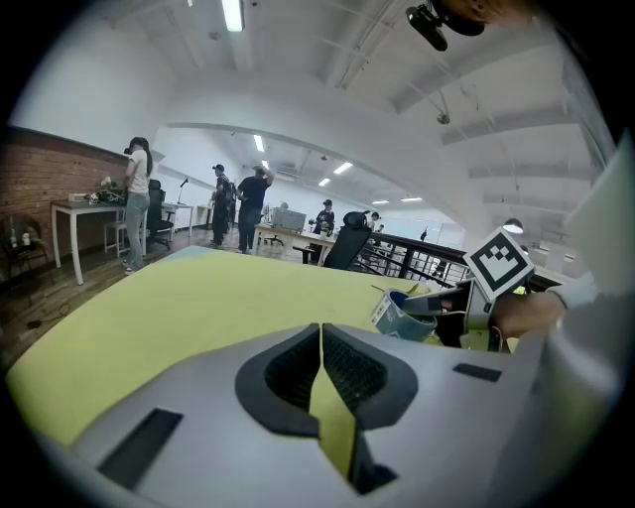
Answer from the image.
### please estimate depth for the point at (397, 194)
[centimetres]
approximately 500.0 cm

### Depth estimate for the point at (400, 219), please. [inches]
approximately 201.1 in

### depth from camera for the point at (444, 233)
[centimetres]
approximately 450.6 cm

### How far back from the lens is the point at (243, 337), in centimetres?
approximately 17.7 cm

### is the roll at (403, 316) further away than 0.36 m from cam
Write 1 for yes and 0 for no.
0

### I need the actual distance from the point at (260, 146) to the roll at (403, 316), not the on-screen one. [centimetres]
approximately 506.1 cm

